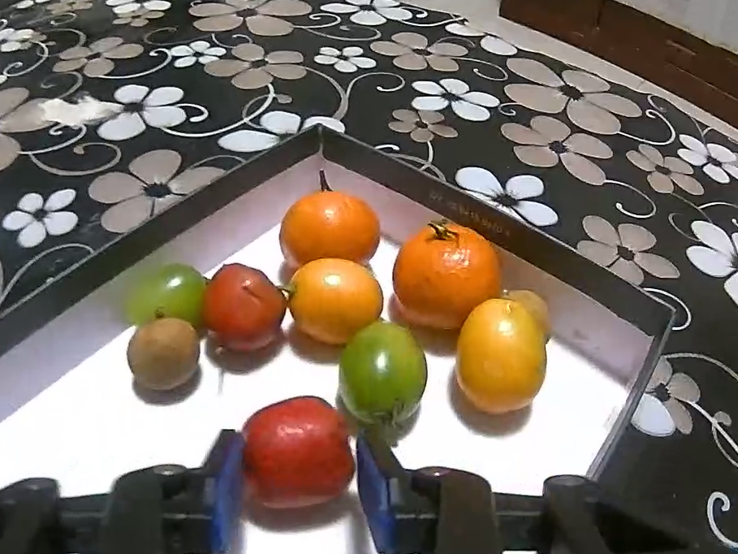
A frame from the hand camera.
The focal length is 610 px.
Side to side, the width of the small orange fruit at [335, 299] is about 34 millimetres.
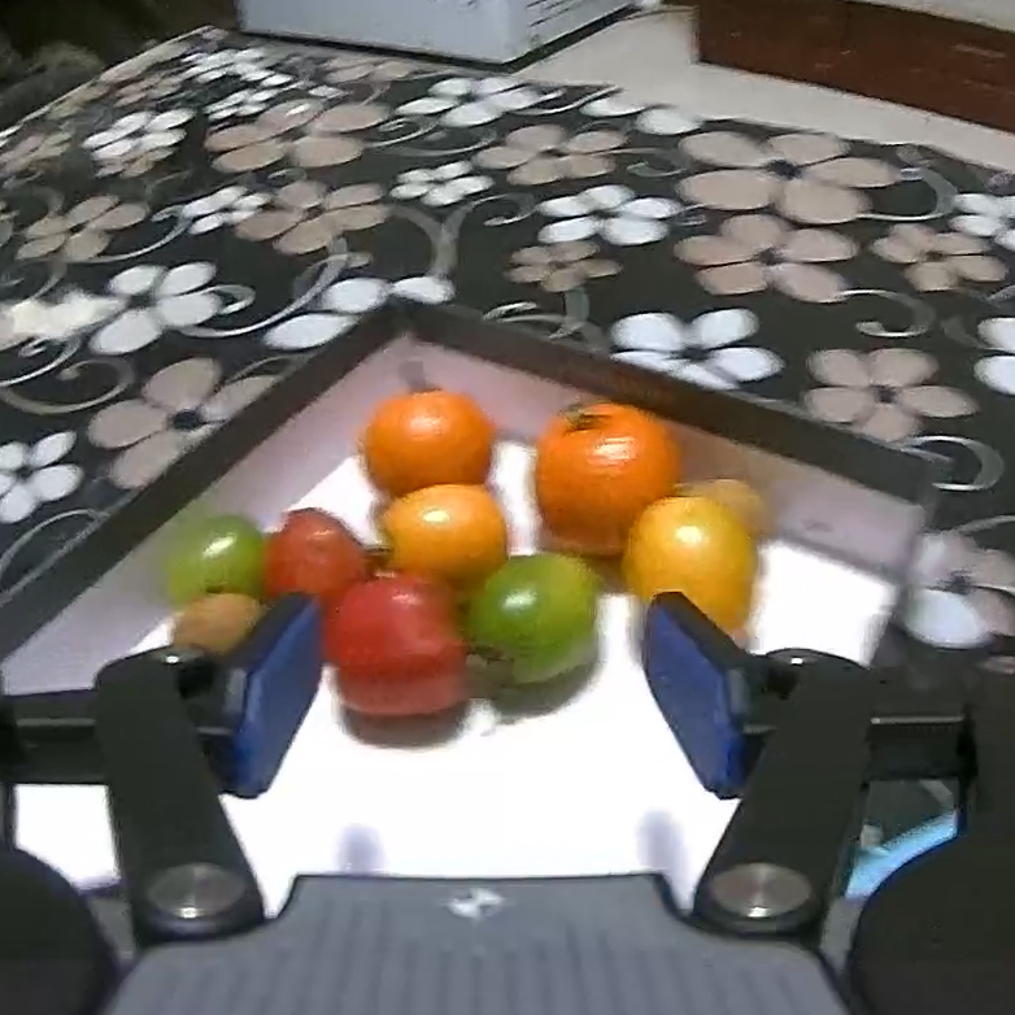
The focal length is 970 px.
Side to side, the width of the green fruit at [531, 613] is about 31 millimetres.
